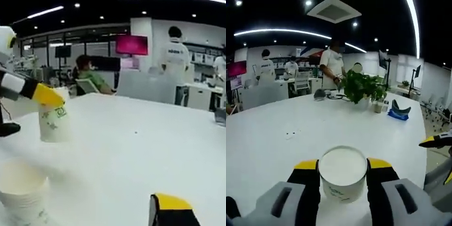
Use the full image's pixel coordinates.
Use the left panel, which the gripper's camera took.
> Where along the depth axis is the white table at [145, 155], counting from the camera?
48.7 centimetres from the camera.
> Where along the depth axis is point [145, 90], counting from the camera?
124.3 centimetres from the camera.
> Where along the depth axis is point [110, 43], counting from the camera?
527.9 centimetres from the camera.
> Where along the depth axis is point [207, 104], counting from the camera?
257.7 centimetres from the camera.
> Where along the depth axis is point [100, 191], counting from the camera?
32.7 centimetres from the camera.
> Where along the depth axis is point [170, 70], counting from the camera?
235.1 centimetres from the camera.
